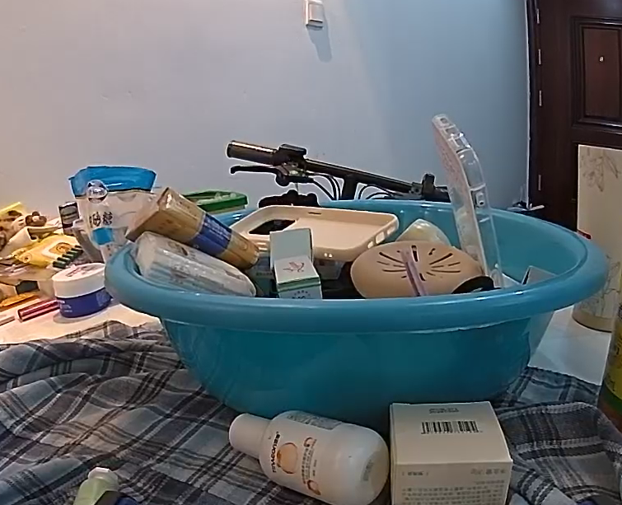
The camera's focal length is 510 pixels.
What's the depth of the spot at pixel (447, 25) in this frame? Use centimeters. 230.3 cm
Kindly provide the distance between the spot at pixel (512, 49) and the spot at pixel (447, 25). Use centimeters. 123.3 cm
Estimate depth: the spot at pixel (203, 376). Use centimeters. 28.6 cm
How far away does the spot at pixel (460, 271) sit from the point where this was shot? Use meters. 0.298 m
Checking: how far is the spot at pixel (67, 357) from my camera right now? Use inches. 14.4 in
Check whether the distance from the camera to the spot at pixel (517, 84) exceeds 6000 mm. No
